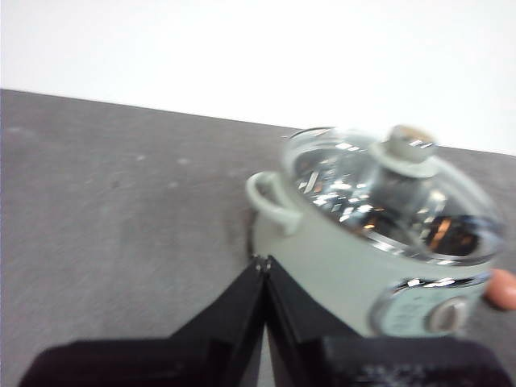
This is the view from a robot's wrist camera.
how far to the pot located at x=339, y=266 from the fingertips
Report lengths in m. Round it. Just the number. 0.20
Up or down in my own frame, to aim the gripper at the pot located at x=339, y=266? down
